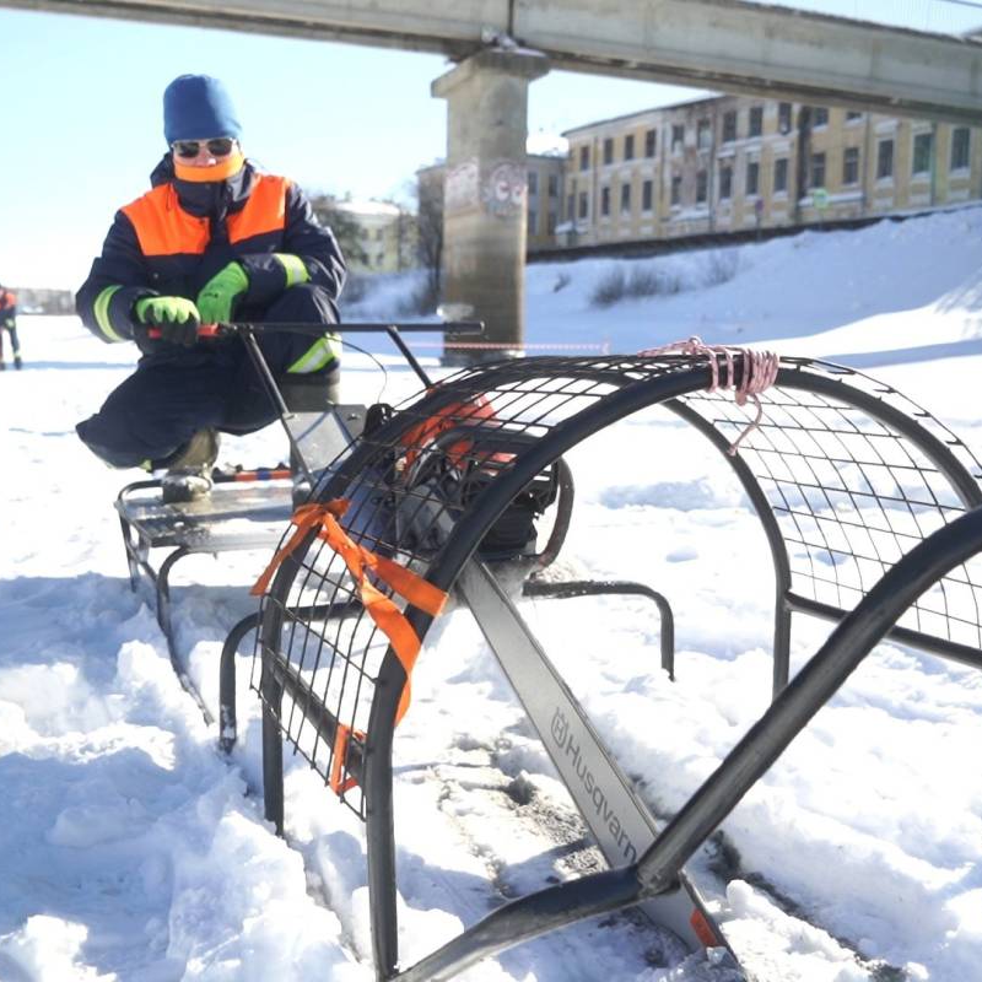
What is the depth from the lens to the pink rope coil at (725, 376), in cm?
173.9
